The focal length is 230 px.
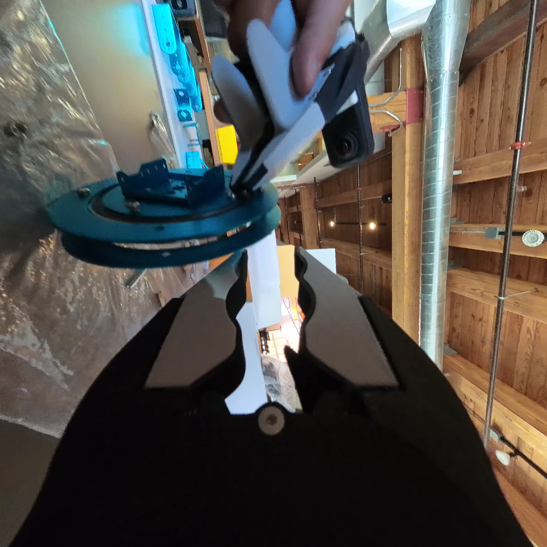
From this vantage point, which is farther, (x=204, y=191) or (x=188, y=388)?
(x=204, y=191)

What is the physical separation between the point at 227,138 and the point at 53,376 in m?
1.593

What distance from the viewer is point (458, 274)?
2646 millimetres

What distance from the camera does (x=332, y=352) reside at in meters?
0.071

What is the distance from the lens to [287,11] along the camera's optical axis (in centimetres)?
13.6

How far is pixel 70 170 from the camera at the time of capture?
0.136 meters

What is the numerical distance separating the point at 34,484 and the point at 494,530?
5.82 inches

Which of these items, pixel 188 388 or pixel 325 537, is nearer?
pixel 325 537

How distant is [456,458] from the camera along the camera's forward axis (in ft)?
0.161

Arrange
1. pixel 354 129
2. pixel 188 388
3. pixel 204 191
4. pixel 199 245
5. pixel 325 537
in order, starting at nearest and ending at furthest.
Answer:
pixel 325 537
pixel 188 388
pixel 199 245
pixel 204 191
pixel 354 129

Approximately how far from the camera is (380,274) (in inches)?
186.71

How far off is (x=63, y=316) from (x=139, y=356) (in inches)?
3.14

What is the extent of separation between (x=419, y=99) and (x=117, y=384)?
139.29 inches

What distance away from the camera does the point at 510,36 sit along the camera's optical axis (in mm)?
1940

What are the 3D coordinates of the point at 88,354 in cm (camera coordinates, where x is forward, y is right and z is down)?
(12.9, -10.3, 4.5)

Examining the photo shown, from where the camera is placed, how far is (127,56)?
0.793ft

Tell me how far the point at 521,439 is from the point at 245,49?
4.014 m

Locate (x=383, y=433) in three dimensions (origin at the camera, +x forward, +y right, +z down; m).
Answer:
(0.049, 0.024, 0.034)

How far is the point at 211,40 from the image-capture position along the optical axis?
3193 millimetres

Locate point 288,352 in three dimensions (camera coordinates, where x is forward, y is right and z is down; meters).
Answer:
(0.399, 0.026, 0.135)

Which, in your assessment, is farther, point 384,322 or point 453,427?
point 384,322

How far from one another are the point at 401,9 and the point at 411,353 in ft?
10.995

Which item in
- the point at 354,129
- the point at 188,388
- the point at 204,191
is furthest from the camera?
the point at 354,129
